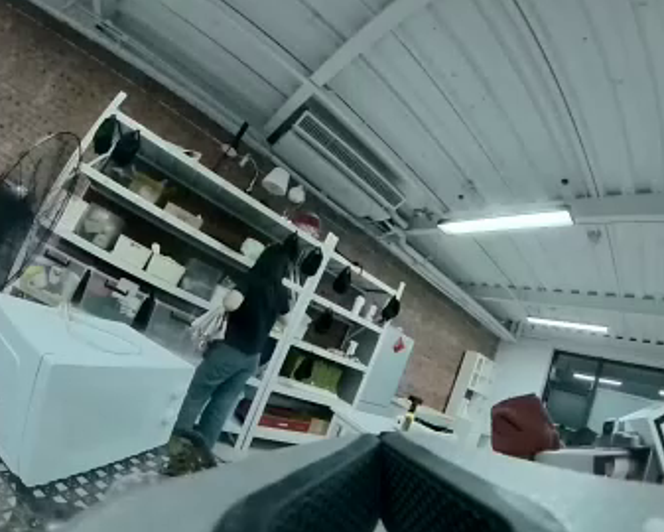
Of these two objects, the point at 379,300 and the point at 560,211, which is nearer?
the point at 560,211

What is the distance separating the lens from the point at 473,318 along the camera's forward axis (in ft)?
16.20

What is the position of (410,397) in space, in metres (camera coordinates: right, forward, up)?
(1.040, 3.700, -1.783)

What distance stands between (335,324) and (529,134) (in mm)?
2578

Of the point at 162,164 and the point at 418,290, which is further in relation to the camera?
the point at 418,290

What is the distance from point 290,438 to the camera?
7.973ft

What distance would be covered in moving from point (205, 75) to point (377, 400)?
369.5 cm

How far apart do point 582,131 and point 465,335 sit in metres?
4.06

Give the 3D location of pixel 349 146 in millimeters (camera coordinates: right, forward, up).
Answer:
(133, 2452, 1009)

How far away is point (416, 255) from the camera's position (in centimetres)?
352.7

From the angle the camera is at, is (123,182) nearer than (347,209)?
Yes

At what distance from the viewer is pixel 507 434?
23.6cm

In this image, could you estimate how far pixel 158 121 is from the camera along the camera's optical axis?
2427mm

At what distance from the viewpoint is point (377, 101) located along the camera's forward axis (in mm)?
2160

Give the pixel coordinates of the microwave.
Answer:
(67,383)

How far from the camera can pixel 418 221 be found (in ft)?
11.31

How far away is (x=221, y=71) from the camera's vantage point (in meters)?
2.48

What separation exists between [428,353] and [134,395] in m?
4.26
